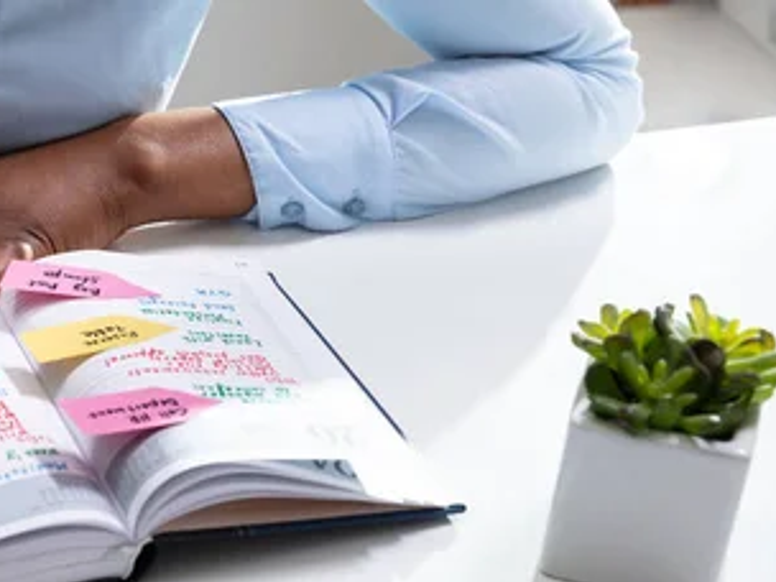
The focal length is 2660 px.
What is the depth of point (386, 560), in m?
1.04
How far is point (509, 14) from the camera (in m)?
1.31
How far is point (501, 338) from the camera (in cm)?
118.4
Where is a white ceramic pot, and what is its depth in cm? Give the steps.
Location: (644, 509)
Endpoints: (550, 524), (741, 493)
Apparent size = sqrt((741 - 550)^2 + (524 - 493)^2) = 193 px
Physical size ≈ 7.3 cm
Depth = focal length * physical size / apparent size = 2660 * 7.3 / 193 = 100.6 cm
